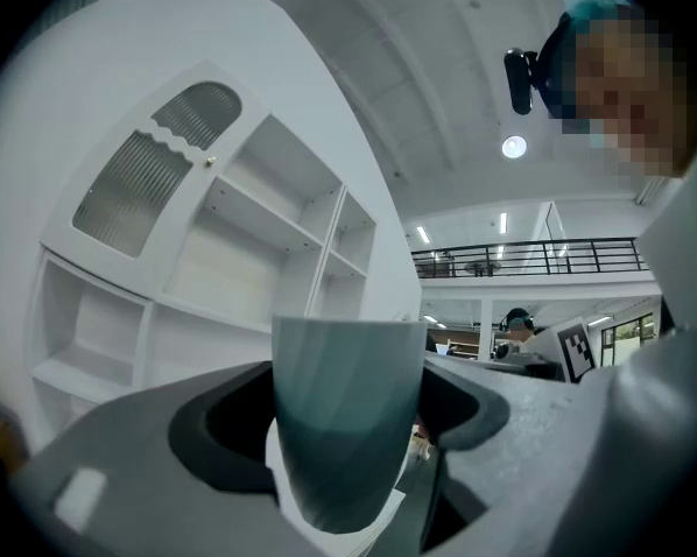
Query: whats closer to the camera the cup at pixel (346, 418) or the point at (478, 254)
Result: cup at pixel (346, 418)
